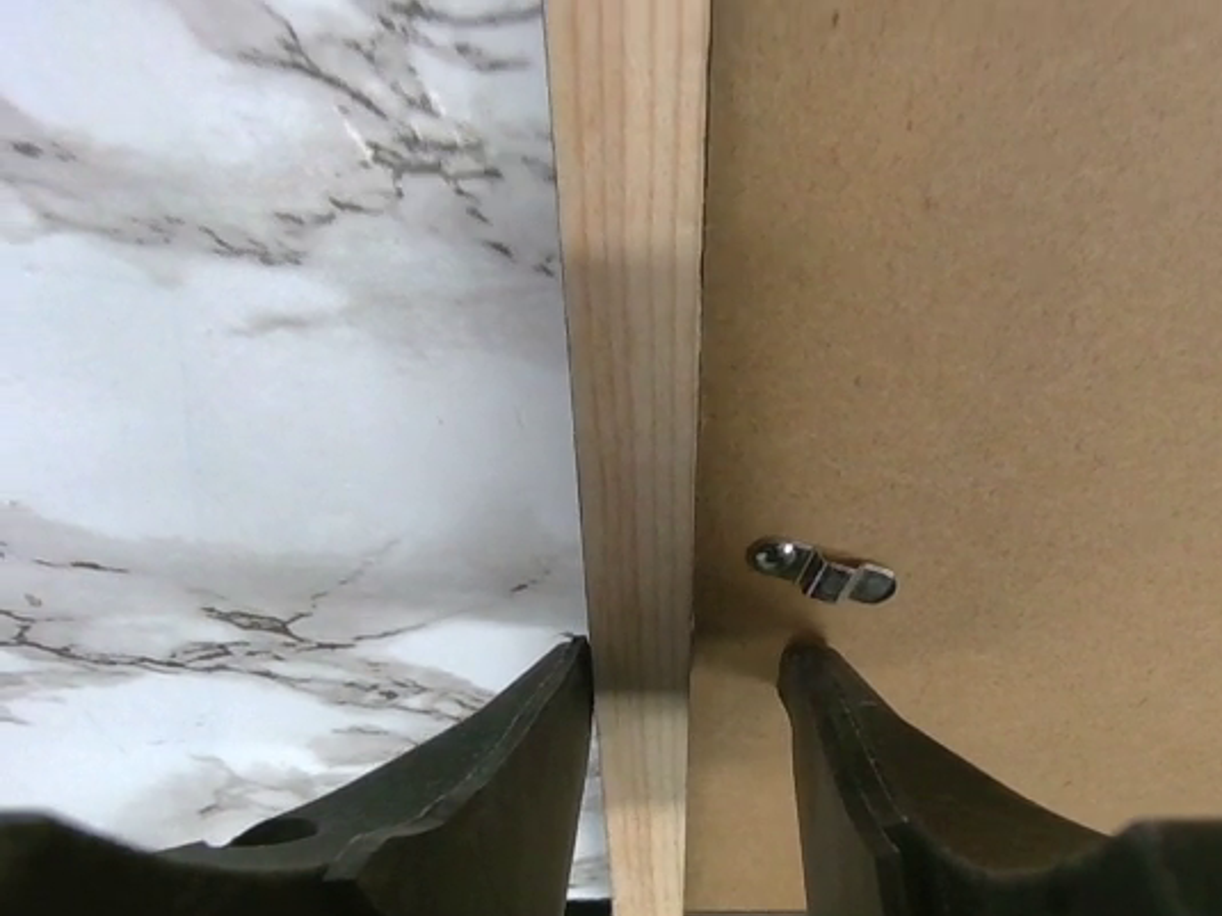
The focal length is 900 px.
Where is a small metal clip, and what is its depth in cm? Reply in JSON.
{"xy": [827, 574], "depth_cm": 14.6}
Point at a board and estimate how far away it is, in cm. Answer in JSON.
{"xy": [1074, 293], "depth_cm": 11.5}
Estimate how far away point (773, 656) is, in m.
0.158
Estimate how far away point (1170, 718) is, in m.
0.172
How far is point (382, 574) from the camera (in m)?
0.149
